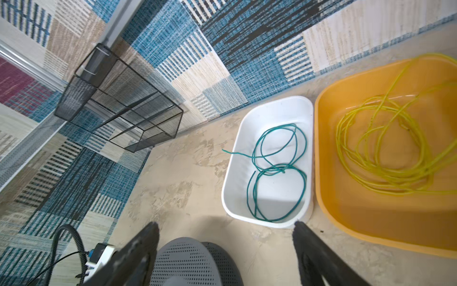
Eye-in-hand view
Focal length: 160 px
Locate the white bin seen at [275, 112] first; is the orange bin seen at [370, 223] on its left or right side in the image?
right
Looking from the white bin seen at [275, 112] in the image, is the orange bin seen at [370, 223] up or down?
down
In comparison to the orange bin seen at [370, 223], how is the white bin seen at [275, 112] placed relative to the camera: closer or farther?
farther
